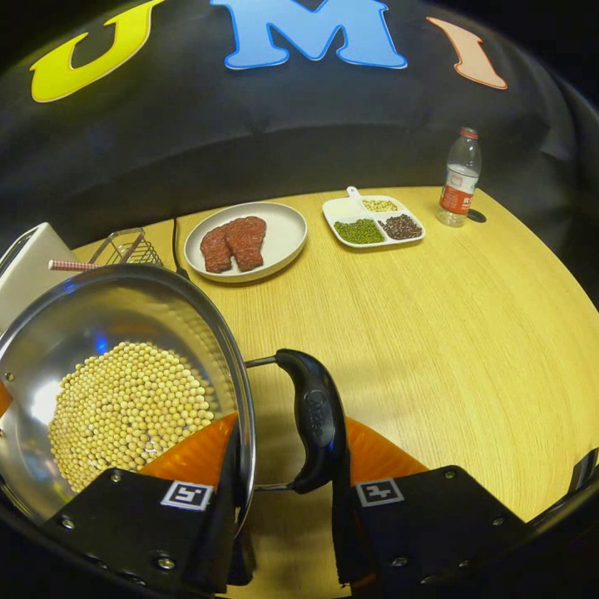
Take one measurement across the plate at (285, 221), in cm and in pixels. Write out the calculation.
Physical size ≈ 20.9 cm
Edges: (184, 255), (307, 230)
Size in the image = √((307 - 184)² + (255 - 230)²) = 126 px
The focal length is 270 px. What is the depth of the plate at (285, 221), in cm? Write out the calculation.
Depth = focal length × physical size / size in the image = 270 × 20.9 / 126 = 44.8 cm
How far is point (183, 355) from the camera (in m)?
0.192
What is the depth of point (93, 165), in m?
0.366
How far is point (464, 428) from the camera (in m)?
0.203
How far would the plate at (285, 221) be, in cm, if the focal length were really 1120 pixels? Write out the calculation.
Depth = focal length × physical size / size in the image = 1120 × 20.9 / 126 = 185.8 cm
